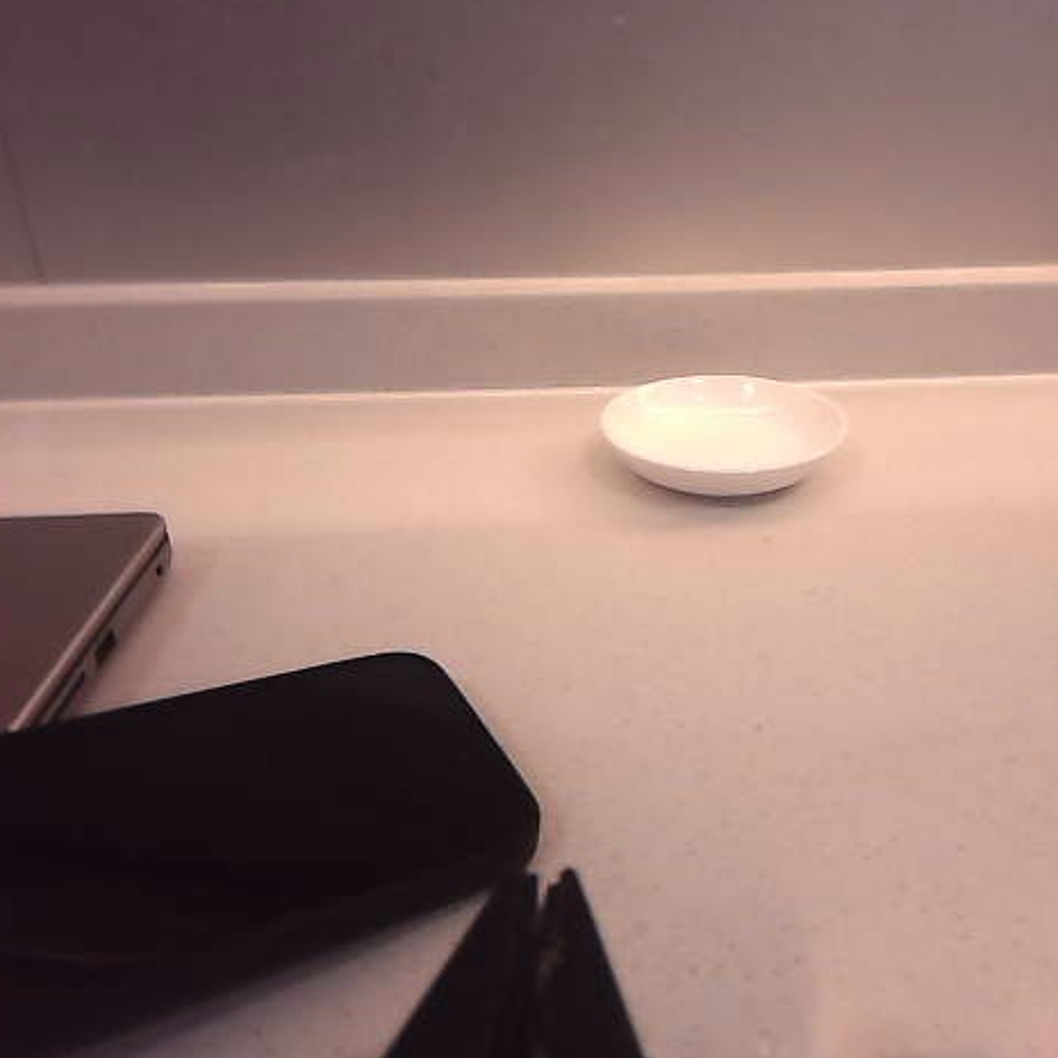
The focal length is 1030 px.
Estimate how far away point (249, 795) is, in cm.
24.2
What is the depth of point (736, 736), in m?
0.284
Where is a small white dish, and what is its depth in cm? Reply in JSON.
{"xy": [724, 433], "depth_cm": 45.5}
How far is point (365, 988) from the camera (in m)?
0.211
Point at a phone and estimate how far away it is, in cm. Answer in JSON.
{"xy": [244, 811], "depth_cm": 23.8}
